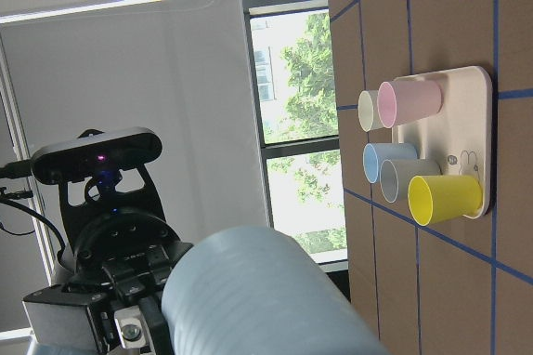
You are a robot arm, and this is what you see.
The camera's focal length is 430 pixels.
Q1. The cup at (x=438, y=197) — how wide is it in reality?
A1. I'd estimate 0.06 metres.

